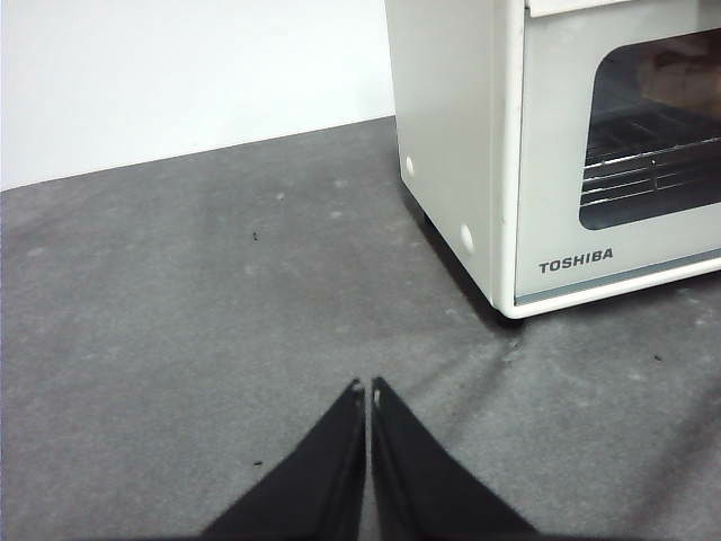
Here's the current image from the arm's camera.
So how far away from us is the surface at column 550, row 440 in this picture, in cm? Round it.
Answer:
24 centimetres
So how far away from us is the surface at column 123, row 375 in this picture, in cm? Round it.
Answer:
32 centimetres
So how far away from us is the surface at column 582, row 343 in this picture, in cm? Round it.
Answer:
29 centimetres
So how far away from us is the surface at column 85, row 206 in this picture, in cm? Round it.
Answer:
56 centimetres
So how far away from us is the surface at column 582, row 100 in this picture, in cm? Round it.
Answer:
22 centimetres
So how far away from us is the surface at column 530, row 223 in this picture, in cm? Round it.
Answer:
25 centimetres
